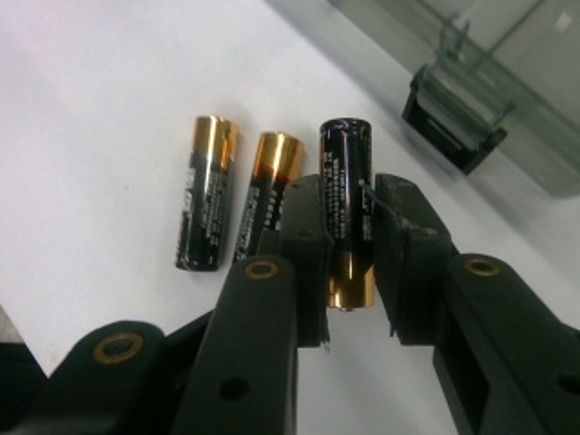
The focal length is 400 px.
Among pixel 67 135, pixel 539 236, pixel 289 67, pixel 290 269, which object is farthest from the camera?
pixel 67 135

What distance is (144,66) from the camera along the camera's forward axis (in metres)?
0.148

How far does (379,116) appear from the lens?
0.122 metres

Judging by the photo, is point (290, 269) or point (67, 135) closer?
point (290, 269)

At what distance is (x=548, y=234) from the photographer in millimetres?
107

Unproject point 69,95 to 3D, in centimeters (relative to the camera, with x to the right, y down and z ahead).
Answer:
(-8.4, -4.7, 15.6)

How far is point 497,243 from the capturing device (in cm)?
11.1

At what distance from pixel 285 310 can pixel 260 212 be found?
0.060 m

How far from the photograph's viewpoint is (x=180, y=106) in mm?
143

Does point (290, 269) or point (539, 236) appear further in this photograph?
point (539, 236)

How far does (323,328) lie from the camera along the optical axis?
0.254 feet

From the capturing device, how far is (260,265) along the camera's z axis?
0.241ft

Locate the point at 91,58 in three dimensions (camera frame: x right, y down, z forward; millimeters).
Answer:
(-75, -60, 155)

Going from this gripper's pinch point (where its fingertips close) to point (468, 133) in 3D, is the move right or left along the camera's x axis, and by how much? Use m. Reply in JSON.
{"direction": "right", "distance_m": 0.026}

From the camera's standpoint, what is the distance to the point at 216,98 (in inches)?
5.47

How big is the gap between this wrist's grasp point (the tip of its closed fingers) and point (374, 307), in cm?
2.4

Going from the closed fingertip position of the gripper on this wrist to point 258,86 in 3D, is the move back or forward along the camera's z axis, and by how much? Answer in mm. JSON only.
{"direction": "forward", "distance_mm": 23}

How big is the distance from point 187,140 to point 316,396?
9.5cm

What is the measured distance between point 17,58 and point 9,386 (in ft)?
0.759

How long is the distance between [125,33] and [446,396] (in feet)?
0.519

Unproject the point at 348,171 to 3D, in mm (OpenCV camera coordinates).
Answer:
(14, -11, 94)

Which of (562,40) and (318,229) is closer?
(318,229)

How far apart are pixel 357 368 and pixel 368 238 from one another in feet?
0.157

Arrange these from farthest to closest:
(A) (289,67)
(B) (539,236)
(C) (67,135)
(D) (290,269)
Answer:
(C) (67,135), (A) (289,67), (B) (539,236), (D) (290,269)

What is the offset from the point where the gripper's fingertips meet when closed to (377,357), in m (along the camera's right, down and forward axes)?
(0.010, 0.036, 0.006)

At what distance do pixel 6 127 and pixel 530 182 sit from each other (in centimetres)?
19.2

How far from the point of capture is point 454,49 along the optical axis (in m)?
0.082
